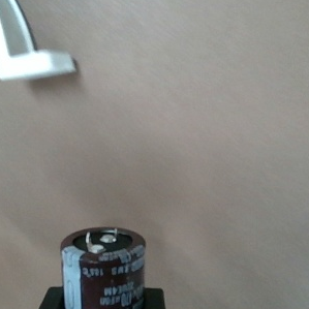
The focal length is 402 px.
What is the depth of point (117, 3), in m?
0.18
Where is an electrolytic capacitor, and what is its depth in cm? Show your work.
Location: (103, 299)
Opposite edges: (64, 302), (143, 302)
Apparent size = 143 − 64 = 79 px
Actual size ≈ 2.7 cm
Depth = focal length × actual size / apparent size = 402 × 2.7 / 79 = 13.7 cm
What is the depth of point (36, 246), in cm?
20.3
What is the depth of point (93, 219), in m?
0.20
